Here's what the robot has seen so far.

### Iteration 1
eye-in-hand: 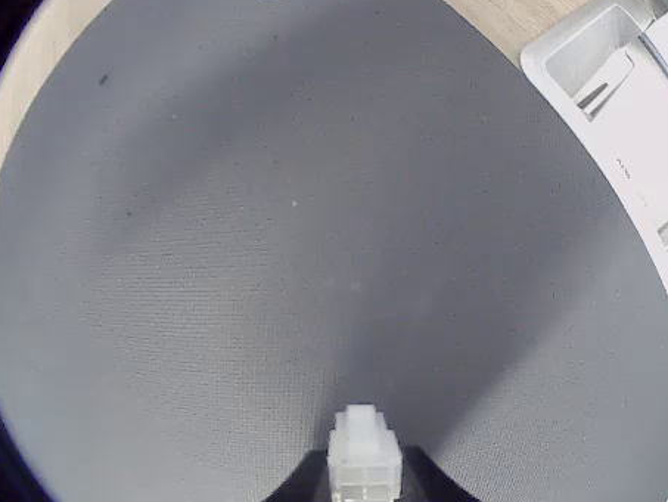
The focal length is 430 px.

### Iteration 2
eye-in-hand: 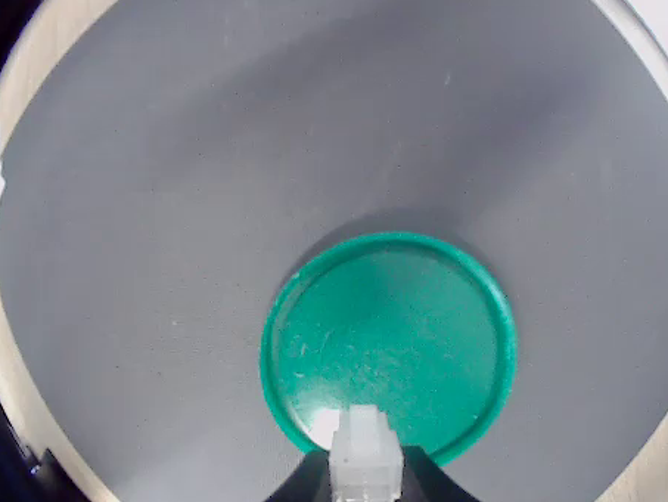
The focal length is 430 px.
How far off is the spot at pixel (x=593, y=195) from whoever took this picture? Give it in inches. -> 5.6
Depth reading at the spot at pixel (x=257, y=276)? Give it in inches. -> 5.3
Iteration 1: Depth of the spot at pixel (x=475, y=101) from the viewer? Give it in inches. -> 3.2
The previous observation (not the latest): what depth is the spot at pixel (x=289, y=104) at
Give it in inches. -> 3.2
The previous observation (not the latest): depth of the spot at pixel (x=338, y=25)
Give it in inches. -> 3.2
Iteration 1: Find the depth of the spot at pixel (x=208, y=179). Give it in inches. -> 3.2
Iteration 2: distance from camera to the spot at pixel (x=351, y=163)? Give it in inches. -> 5.4
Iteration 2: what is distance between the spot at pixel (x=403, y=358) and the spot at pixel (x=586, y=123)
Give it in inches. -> 5.0
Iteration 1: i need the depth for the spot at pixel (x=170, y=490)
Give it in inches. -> 3.2
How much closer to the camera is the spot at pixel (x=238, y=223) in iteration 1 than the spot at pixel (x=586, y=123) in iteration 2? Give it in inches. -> 2.5
